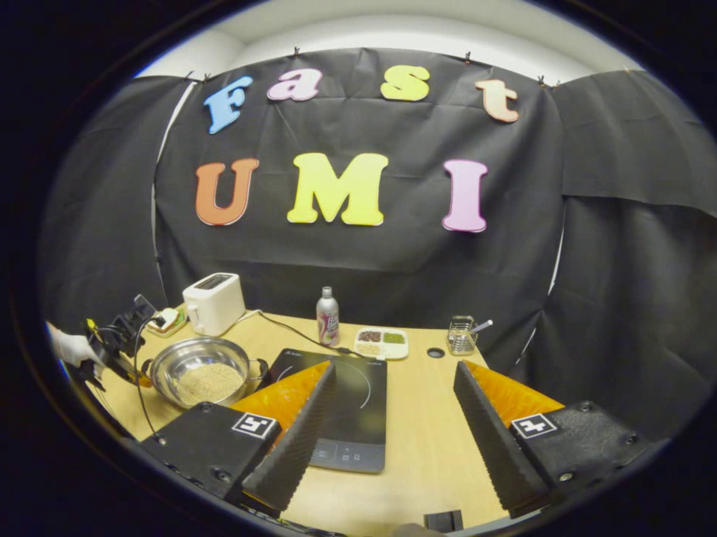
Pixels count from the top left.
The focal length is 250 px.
Prompt: Compute the depth of the spot at (384, 134) in camera coordinates.
Response: 73.5 centimetres

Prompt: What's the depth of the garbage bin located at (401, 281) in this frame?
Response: I don't see any garbage bin in this image.

Prompt: Say which is more distant from the camera: the spot at (334, 113) or the induction cooktop located at (355, 406).
Response: the spot at (334, 113)

